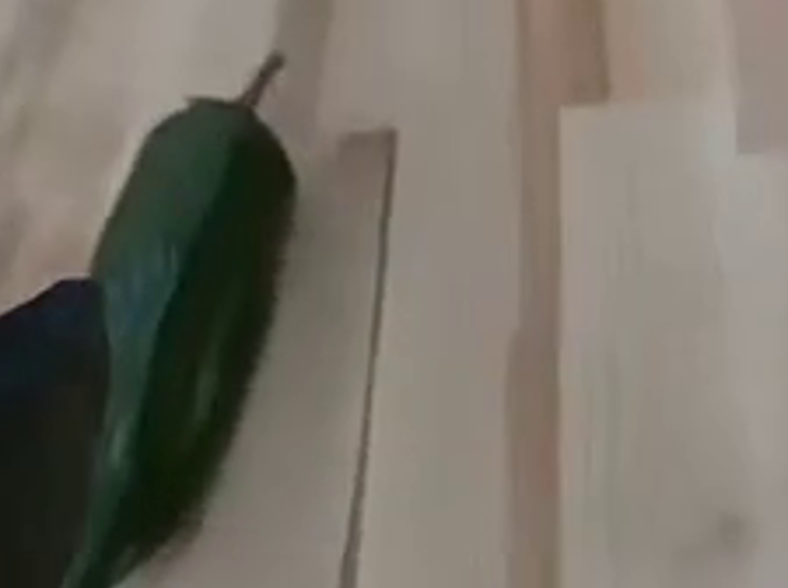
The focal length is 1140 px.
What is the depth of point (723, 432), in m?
0.236
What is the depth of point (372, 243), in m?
0.292
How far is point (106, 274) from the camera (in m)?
0.269
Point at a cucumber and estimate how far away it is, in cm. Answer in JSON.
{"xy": [187, 257], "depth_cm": 26.7}
